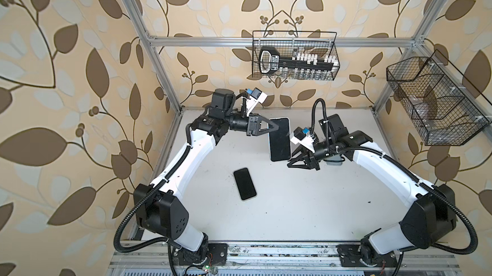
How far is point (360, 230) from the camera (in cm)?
80.4
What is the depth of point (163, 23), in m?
0.888
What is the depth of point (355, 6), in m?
0.833
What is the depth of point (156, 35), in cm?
93.1
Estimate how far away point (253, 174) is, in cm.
94.5
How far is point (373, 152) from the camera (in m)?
0.531
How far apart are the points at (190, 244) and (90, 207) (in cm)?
35.3
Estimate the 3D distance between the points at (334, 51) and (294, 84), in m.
0.297
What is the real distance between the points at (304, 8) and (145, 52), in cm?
73.4
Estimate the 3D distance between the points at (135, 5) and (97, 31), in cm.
22.8
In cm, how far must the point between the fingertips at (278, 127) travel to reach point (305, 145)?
10.2
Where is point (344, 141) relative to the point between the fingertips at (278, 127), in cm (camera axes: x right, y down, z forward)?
17.8, 4.0, -8.7
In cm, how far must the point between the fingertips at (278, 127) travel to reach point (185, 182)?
32.5
